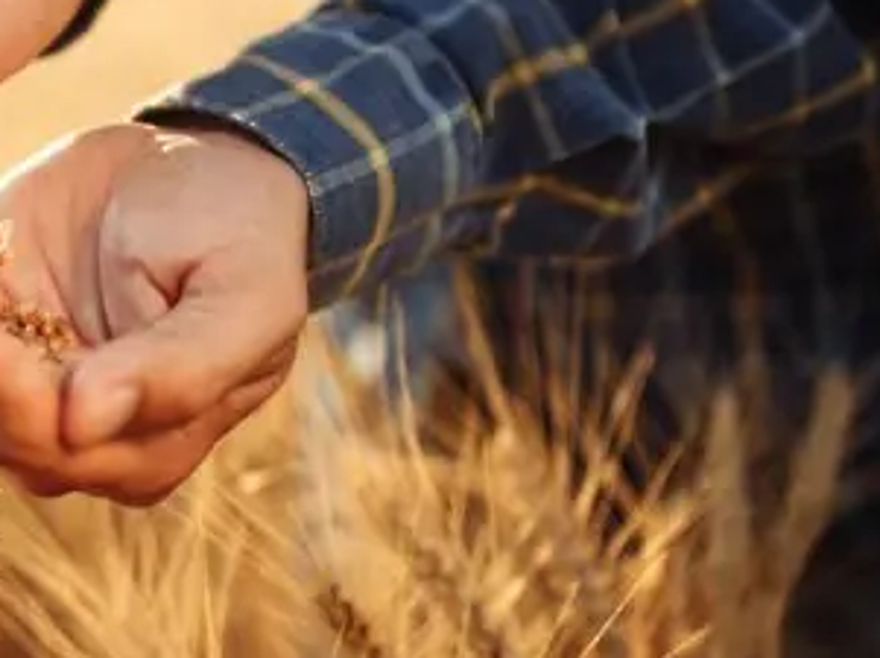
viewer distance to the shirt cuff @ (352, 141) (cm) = 104
